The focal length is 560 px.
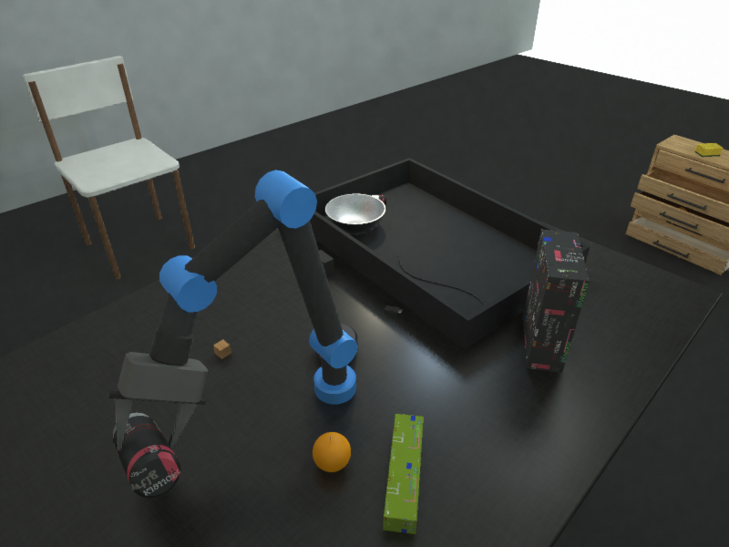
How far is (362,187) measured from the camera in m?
1.558

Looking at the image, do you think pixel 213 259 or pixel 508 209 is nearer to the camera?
pixel 213 259

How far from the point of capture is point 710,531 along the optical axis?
1631mm

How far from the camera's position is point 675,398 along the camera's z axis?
2030 millimetres

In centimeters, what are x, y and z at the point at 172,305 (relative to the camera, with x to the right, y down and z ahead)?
(-26.3, 4.4, 76.9)

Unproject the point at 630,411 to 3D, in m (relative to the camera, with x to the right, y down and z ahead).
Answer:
(0.464, 0.241, 0.982)

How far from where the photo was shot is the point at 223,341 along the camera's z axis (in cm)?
109.4

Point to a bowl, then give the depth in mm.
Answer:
[355,212], 1502 mm

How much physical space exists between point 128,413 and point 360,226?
752 mm

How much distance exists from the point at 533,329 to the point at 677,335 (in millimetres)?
341

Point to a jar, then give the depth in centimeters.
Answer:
(147,458), 72.6 centimeters

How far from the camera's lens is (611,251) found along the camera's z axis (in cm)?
138.2

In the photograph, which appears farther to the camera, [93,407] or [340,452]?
[93,407]

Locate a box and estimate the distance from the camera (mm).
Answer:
[404, 475], 842 mm

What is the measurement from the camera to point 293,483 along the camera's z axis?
87.1 centimetres

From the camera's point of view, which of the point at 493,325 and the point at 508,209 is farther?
the point at 508,209

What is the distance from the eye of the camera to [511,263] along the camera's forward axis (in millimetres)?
1335

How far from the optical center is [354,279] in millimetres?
1293

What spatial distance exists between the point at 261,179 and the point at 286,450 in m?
0.451

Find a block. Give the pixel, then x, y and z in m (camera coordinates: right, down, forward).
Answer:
(222, 349), at (-0.272, 0.146, 1.078)

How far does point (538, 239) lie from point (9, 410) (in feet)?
3.793
